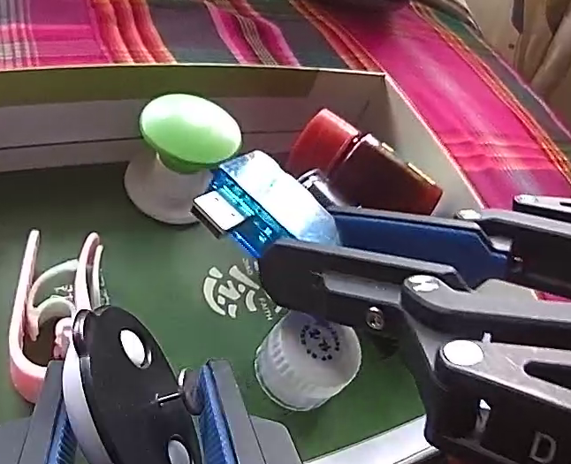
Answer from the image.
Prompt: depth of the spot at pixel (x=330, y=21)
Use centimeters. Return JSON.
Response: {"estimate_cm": 34.9}

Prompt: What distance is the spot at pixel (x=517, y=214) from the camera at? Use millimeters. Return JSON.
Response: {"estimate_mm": 152}

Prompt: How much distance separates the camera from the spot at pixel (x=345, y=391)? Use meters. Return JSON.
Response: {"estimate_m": 0.171}

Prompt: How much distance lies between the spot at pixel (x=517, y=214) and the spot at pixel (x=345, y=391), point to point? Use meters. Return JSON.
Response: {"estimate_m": 0.077}

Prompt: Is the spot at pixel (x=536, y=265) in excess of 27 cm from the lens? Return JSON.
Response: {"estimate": false}

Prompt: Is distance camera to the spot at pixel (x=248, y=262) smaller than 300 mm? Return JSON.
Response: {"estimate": true}

